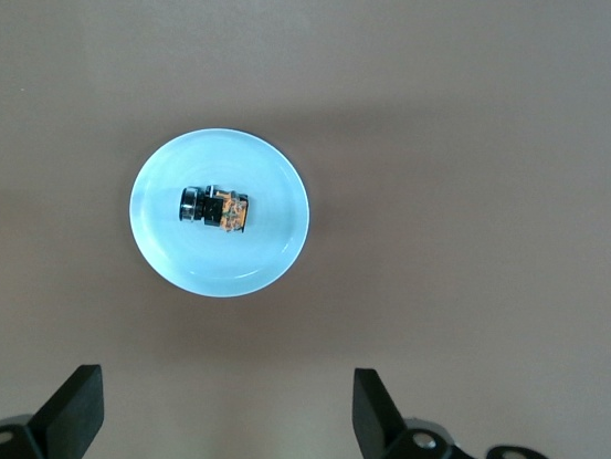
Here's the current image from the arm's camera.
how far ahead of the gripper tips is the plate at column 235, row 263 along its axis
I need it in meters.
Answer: Approximately 0.317m.
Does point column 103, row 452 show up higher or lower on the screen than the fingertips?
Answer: Lower.
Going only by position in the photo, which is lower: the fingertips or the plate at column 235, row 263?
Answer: The fingertips.
